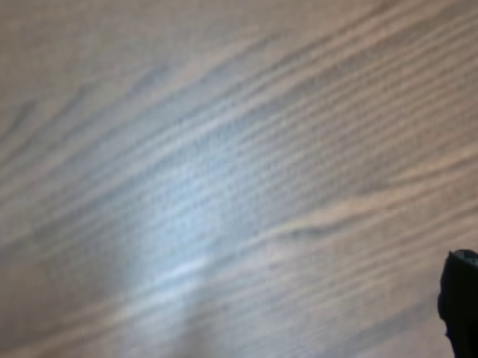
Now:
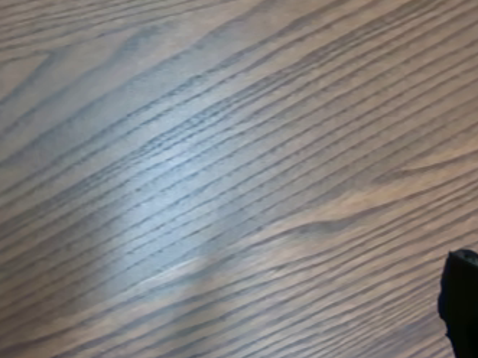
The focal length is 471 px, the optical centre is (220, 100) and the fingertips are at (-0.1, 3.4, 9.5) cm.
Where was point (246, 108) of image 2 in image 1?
[244, 132]
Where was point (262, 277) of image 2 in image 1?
[258, 275]
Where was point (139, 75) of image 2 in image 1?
[154, 106]
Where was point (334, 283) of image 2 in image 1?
[322, 281]
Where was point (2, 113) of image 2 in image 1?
[43, 137]
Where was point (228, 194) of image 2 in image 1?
[229, 203]
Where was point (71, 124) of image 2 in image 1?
[98, 146]
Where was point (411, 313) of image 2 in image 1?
[392, 307]
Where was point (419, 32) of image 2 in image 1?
[396, 64]
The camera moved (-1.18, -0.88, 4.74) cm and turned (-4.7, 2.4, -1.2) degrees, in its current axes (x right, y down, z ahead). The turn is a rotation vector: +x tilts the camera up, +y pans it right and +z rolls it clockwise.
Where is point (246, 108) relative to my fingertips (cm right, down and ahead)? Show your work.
Same point in image 1: (244, 132)
Lens distortion: small
Corrected for the turn = (244, 132) rotated by (4.7, -2.4, 1.2) degrees = (224, 94)
Shift in x = 224 - 246 = -22 px
Pixels from centre = 224 - 220 = 4 px
Depth = (focal length * move right - pixels from centre * move ahead) / shift = (471 * (-1.18) - 4 * 4.74) / (-22) = (-555.78 - 18.96) / (-22) = -574.74 / (-22) = 26.1 cm
Right of the camera = (x - centre x) * depth / focal length = (246 - 220) * 26.1 / 471 = 1.4 cm
Down from the camera = (y - centre y) * depth / focal length = (108 - 100) * 26.1 / 471 = 0.4 cm
From the fingertips = (right, down, depth) - fingertips = (1.4, 0.4, 26.1) - (-0.1, 3.4, 9.5) = (1.5, -3.0, 16.6) cm
Would closing now pinch that exact spot? no
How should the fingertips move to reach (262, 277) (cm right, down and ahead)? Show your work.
Same point in image 1: (258, 275)
Lens distortion: small
Corrected for the turn = (258, 275) rotated by (4.7, -2.4, 1.2) degrees = (234, 232)
Shift in y = 232 - 277 = -45 px
Pixels from centre = 232 - 100 = 132 px
Depth = (focal length * move down - pixels from centre * move ahead) / shift = (471 * (-0.88) - 132 * 4.74) / (-45) = (-414.48 - 625.68) / (-45) = -1040.16 / (-45) = 23.1 cm
Right of the camera = (x - centre x) * depth / focal length = (262 - 220) * 23.1 / 471 = 2.1 cm
Down from the camera = (y - centre y) * depth / focal length = (277 - 100) * 23.1 / 471 = 8.7 cm
From the fingertips = (right, down, depth) - fingertips = (2.1, 8.7, 23.1) - (-0.1, 3.4, 9.5) = (2.2, 5.3, 13.6) cm
Would closing now pinch that exact spot? no
